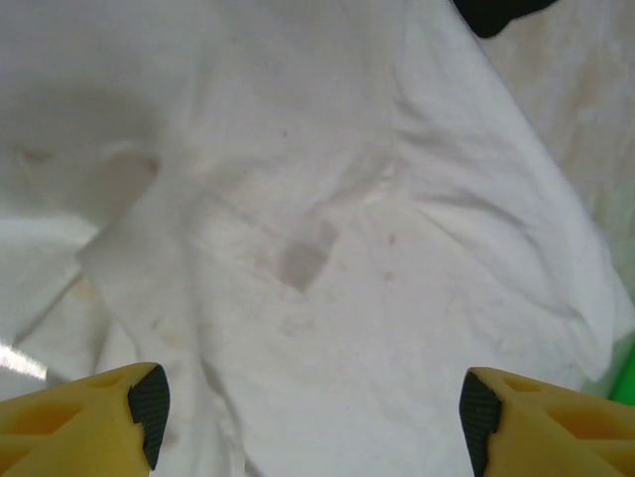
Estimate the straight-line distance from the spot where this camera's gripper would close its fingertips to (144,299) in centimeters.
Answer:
11.7

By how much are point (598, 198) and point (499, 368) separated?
18.7 cm

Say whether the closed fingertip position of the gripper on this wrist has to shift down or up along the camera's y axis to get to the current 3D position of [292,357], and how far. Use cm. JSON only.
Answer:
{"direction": "down", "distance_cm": 3.4}

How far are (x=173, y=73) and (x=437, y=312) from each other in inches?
9.12

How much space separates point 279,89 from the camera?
0.610 ft

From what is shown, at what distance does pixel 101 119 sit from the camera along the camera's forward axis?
154mm

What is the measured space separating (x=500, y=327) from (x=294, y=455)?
204mm

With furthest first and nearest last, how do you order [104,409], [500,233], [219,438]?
[500,233]
[219,438]
[104,409]

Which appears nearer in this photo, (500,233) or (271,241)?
(271,241)

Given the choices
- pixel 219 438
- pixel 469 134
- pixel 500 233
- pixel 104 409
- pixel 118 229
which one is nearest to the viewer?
pixel 104 409

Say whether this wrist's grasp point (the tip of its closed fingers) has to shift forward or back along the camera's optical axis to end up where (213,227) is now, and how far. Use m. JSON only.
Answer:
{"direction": "forward", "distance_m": 0.094}

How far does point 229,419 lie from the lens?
0.222 metres

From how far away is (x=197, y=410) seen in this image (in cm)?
21.0

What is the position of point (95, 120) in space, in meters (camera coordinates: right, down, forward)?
(-0.085, -0.048, 0.153)

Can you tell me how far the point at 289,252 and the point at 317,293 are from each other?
0.033 m

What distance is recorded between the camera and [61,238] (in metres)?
0.157

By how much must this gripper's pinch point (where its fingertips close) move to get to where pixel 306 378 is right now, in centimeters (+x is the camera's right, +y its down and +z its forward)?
(-0.4, 5.0, 14.8)

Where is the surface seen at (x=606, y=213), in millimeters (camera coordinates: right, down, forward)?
(292, -28, 381)

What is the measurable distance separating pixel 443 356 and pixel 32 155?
0.953ft

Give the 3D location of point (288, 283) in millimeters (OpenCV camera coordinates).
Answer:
(-13, 23, 217)

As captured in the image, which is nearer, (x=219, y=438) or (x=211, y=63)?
(x=211, y=63)

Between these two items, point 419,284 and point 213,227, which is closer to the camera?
point 213,227

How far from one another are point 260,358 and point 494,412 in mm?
160

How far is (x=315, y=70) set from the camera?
7.57 inches

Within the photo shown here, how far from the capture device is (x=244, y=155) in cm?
18.6

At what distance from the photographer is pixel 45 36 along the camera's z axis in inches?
5.45

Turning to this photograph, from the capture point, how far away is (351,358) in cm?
25.7
